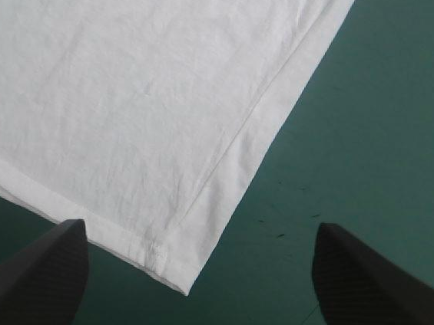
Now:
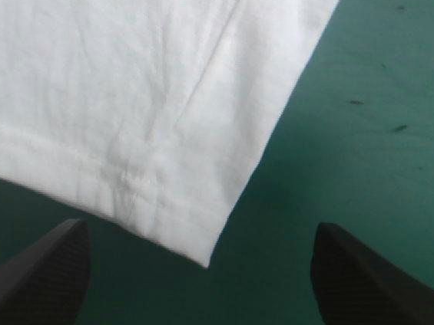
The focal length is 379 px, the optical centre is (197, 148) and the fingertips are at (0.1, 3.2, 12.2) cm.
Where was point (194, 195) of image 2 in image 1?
[184, 258]
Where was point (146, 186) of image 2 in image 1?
[162, 251]
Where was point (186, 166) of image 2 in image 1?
[182, 244]
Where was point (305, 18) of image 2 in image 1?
[239, 182]
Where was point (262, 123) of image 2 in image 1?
[219, 226]
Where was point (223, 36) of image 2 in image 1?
[204, 186]
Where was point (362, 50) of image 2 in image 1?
[263, 198]
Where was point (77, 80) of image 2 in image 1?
[136, 199]
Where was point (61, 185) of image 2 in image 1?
[121, 248]
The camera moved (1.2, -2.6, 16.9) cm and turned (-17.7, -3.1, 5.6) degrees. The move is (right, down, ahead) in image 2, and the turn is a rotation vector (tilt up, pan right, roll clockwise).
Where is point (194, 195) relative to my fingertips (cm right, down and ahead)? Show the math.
Match in image 1: (184, 258)
Lens distortion: small
Without the rotation = (184, 258) rotated by (17.7, 3.1, -5.6) degrees = (210, 138)
Disparity in y = 138 − 195 = -57 px
Pixels from centre = 138 − 148 = -10 px
Depth = (focal length × move down − pixels from centre × move ahead) ÷ disparity = (379 × (-2.6) − (-10) × 16.9) ÷ (-57) = (-985.4 − (-169)) ÷ (-57) = -816.4 ÷ (-57) = 14.3 cm
Right of the camera = (x − centre x) × depth ÷ focal length = (194 − 197) × 14.3 ÷ 379 = -0.1 cm
Down from the camera = (y − centre y) × depth ÷ focal length = (195 − 148) × 14.3 ÷ 379 = 1.8 cm
Offset = (right, down, depth) − fingertips = (-0.1, 1.8, 14.3) − (0.1, 3.2, 12.2) = (-0.2, -1.4, 2.1) cm
Is that point where the fingertips would close? no
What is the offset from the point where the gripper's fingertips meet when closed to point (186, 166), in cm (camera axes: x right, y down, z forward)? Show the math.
Match in image 1: (182, 244)
Lens distortion: small
Without the rotation = (182, 244) rotated by (17.7, 3.1, -5.6) degrees = (206, 125)
Disparity in y = 125 − 166 = -41 px
Pixels from centre = 125 − 148 = -23 px
Depth = (focal length × move down − pixels from centre × move ahead) ÷ disparity = (379 × (-2.6) − (-23) × 16.9) ÷ (-41) = (-985.4 − (-388.7)) ÷ (-41) = -596.7 ÷ (-41) = 14.6 cm
Right of the camera = (x − centre x) × depth ÷ focal length = (186 − 197) × 14.6 ÷ 379 = -0.4 cm
Down from the camera = (y − centre y) × depth ÷ focal length = (166 − 148) × 14.6 ÷ 379 = 0.7 cm
Offset = (right, down, depth) − fingertips = (-0.4, 0.7, 14.6) − (0.1, 3.2, 12.2) = (-0.5, -2.5, 2.4) cm
Is that point where the fingertips would close? no
